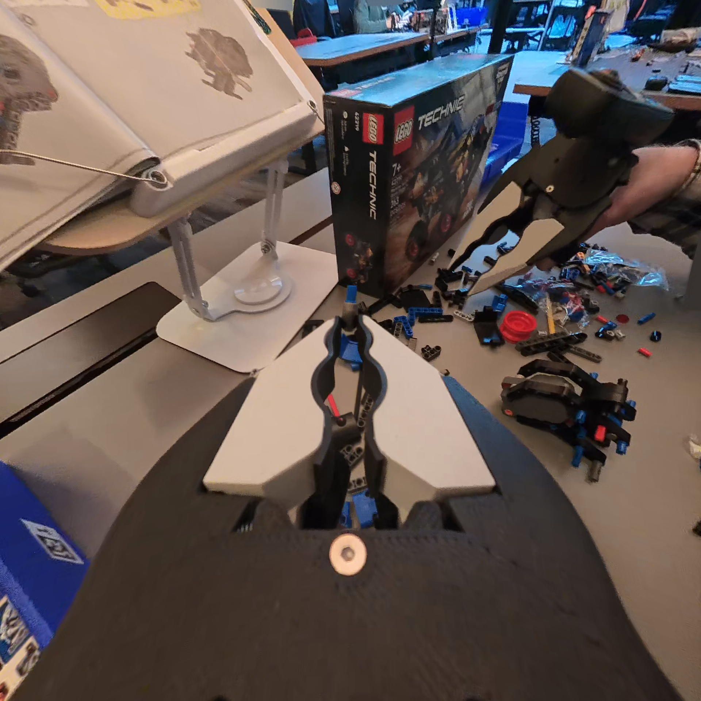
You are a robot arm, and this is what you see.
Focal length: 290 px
how far away is the grey tabletop located at (114, 428) from the camera in this shot
A rough figure will do. Answer: approx. 27 cm
What distance is the spot at (35, 284) from the camera at? A rough figure will do. Answer: approx. 165 cm
Straight-line distance, the grey tabletop located at (114, 428) to the white stand located at (250, 303)? A rough figure will do. Answer: approx. 19 cm
So how far away from us is the white stand located at (250, 303) in this picture? A rough figure will do. Answer: approx. 36 cm
Say how far the small black-and-blue lego subassembly located at (351, 447) is from the instruction booklet located at (125, 87). A rough figure will do. Answer: approx. 30 cm
Give the depth of the small black-and-blue lego subassembly located at (351, 447) relative to the camera. A rough figure will do. Answer: approx. 24 cm
